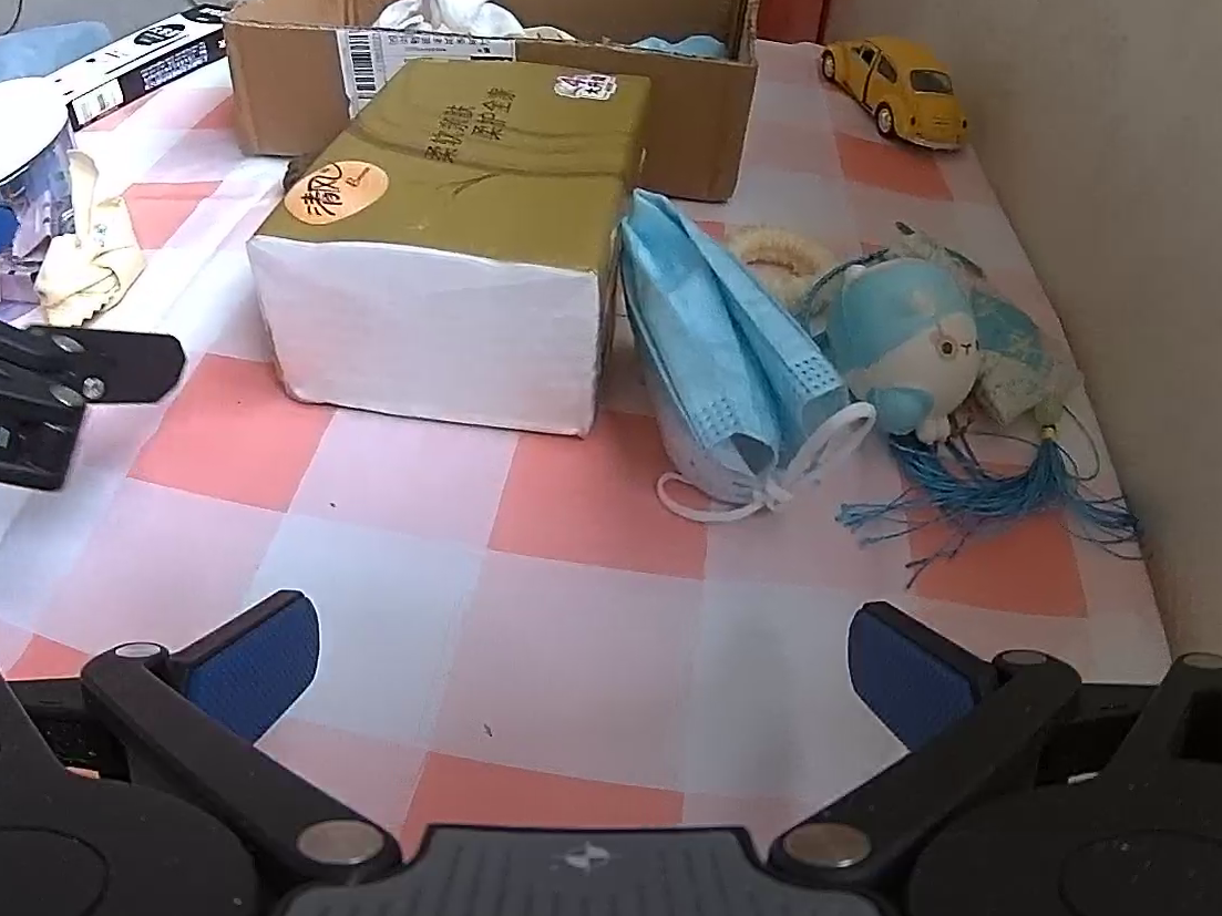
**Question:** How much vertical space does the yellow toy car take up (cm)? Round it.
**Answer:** I'd say 4cm.

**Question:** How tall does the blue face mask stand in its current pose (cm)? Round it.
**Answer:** It's 5cm tall.

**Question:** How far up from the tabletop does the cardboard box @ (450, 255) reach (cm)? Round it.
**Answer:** I'd say 6cm.

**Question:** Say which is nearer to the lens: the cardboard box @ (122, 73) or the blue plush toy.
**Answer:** The blue plush toy.

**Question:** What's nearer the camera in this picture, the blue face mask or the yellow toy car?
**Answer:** Closer: the blue face mask

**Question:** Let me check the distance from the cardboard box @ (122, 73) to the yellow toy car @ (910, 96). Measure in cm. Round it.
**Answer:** Straight line: 45cm.

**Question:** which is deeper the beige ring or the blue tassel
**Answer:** That would be the beige ring.

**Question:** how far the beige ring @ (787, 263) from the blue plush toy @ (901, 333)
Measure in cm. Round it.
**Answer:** Looks like 8cm.

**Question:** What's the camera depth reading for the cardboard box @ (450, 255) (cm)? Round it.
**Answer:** I'd say 20cm.

